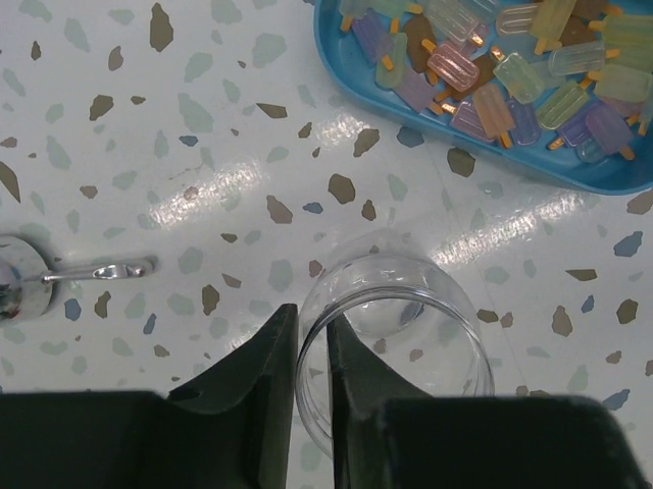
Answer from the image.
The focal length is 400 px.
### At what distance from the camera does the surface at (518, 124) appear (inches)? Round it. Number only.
9

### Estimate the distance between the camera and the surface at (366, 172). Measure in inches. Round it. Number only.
9

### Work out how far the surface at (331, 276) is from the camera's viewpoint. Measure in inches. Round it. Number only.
10

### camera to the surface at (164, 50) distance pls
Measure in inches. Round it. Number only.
9

